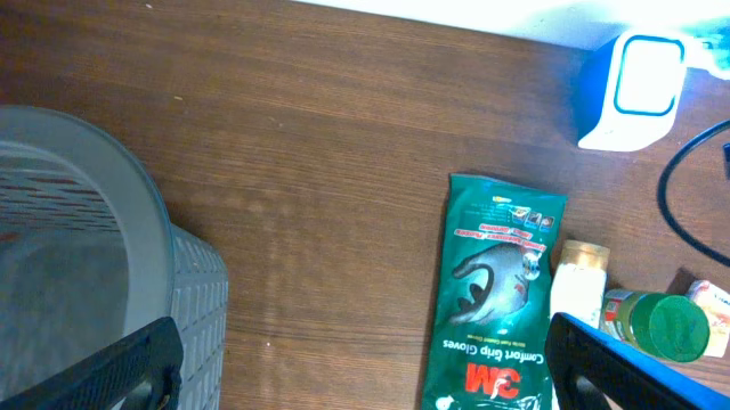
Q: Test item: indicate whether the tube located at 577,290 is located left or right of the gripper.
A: Right, as far as I can tell.
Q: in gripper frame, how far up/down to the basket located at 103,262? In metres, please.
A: For the arm to point straight at the basket located at 103,262, its up/down shift in the gripper's own frame is 0.158 metres down.
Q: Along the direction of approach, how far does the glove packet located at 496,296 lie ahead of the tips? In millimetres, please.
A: Still 260 millimetres.
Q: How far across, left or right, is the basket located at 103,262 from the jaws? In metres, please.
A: 0.285 metres to the left, more or less.
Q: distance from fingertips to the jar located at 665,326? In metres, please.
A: 0.414 metres from the fingertips.
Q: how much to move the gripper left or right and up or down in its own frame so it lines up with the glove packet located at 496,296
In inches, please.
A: Move the gripper 5.8 inches to the right and 8.0 inches down.
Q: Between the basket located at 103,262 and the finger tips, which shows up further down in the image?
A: In the image, the finger tips appear further down.
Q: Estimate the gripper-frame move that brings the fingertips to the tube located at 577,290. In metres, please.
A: In the end effector's own frame, reaching the tube located at 577,290 takes a move of 0.237 metres to the right, 0.195 metres down and 0.258 metres forward.
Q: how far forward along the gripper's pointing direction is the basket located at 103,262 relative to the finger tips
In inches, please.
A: Around 10.2 inches to go.
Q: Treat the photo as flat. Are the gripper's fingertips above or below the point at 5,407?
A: In the photo, the gripper's fingertips are above the point at 5,407.
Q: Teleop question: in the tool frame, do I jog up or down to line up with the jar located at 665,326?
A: For pointing at the jar located at 665,326, the required vertical shift in the tool frame is down.
